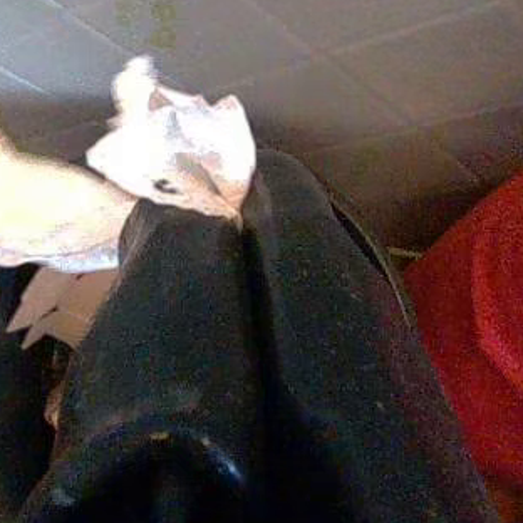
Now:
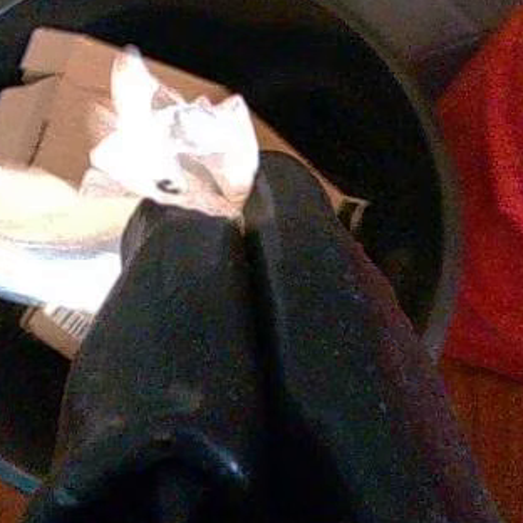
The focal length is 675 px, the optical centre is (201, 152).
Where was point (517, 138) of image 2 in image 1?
[494, 295]
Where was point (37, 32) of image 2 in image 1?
hidden
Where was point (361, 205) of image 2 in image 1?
hidden
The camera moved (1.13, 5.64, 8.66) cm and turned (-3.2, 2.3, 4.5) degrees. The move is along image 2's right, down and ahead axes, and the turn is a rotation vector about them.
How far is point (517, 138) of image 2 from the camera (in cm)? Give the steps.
Same point in image 1: (494, 295)
Lens distortion: small
With the camera's turn undone = (494, 295) rotated by (3.2, -2.3, -4.5) degrees = (468, 232)
Parallax in y = 232 - 138 = 94 px
Pixels from centre = 232 - 152 = 80 px
Depth = (focal length * move down - pixels from centre * move ahead) / parallax = (675 * 5.64 - 80 * 8.66) / 94 = (3807 - 692.8) / 94 = 3114.2 / 94 = 33.1 cm
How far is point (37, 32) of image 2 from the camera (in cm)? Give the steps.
Same point in image 1: hidden, so can't triangulate
Estimated depth ≈ 40.5 cm
